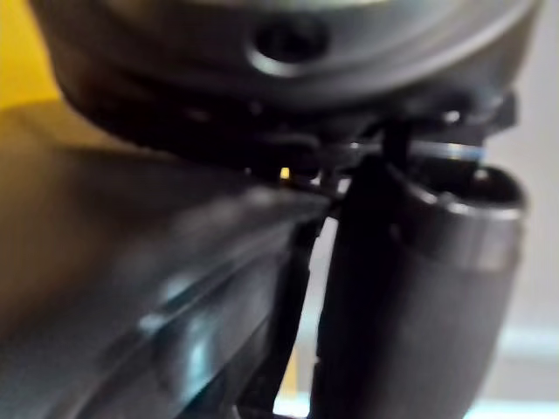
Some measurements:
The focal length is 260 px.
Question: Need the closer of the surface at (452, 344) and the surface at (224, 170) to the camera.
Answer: The surface at (452, 344).

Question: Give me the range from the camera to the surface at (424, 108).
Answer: 1.9 inches.

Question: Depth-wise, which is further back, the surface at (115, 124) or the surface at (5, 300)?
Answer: The surface at (115, 124).

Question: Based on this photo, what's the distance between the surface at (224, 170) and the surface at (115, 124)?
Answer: 2.2 inches.

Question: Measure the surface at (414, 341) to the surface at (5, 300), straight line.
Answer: 3.3 inches.

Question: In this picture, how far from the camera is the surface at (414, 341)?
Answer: 2.1 inches.

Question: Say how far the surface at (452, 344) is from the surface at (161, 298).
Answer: 2.3 inches.

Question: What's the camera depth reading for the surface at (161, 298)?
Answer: 1.9 inches.

